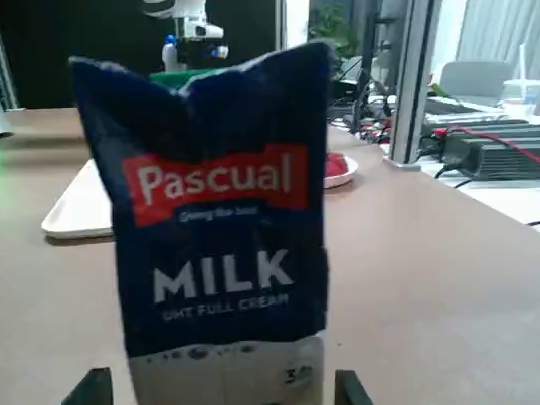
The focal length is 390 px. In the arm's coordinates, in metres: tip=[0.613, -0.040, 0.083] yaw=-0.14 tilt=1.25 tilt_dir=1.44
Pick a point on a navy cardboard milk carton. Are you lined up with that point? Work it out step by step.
Navy cardboard milk carton: pixel (215, 247)
Spot straight below the gripper: (226, 374)
Offset right in the picture ≈ 0.000 m
Offset up in the picture ≈ -0.012 m (measured in the arm's xy plane; from this camera angle, the point appears above the landing spot)
Picture right, in the arm's axes = (cos(yaw), sin(yaw)) = (cos(-0.14), sin(-0.14)) = (0.990, -0.140)
Picture up, in the arm's axes = (-sin(yaw), cos(yaw)) = (0.140, 0.990)
Move = offset right * picture right + offset up * picture up = 0.000 * (0.990, -0.140) + (-0.012) * (0.140, 0.990) = (-0.002, -0.012) m
Goal = tip + move = (0.613, -0.040) + (-0.002, -0.012) = (0.611, -0.052) m
Length of the move = sqrt((-0.002)^2 + (-0.012)^2) = 0.012 m
Lined up (within 0.02 m)? 0.012 < 0.02, so yes
